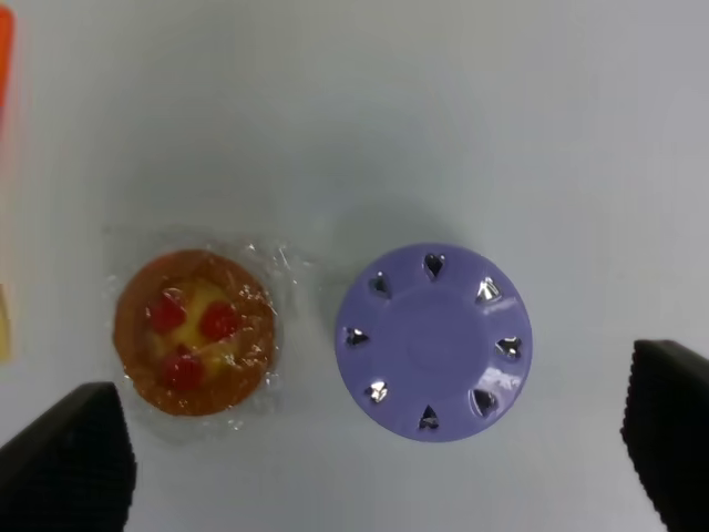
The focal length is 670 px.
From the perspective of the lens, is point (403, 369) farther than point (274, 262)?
No

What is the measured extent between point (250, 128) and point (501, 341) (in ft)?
0.518

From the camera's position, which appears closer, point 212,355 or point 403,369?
point 403,369

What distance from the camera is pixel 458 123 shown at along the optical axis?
0.311m

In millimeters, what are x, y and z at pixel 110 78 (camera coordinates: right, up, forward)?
(-121, 92, 334)

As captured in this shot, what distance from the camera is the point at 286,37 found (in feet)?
1.056

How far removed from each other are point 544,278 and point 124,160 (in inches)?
8.19

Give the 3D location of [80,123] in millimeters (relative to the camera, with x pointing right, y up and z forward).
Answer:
(-136, 70, 335)

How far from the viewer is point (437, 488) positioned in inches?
12.13

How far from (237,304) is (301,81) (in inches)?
4.33

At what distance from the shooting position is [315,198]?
0.319m

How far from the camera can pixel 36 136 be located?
1.110 ft

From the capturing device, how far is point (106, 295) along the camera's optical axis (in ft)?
1.088

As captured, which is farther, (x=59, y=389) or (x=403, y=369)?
(x=59, y=389)

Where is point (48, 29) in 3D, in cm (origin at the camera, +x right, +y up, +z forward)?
(-15.3, 11.8, 33.7)

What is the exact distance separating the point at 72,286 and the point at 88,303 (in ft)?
0.038

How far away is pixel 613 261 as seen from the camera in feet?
0.988

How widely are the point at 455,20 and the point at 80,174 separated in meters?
0.195

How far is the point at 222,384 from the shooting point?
300 millimetres

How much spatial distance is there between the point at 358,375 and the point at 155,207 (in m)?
0.139

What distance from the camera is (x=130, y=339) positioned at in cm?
29.9
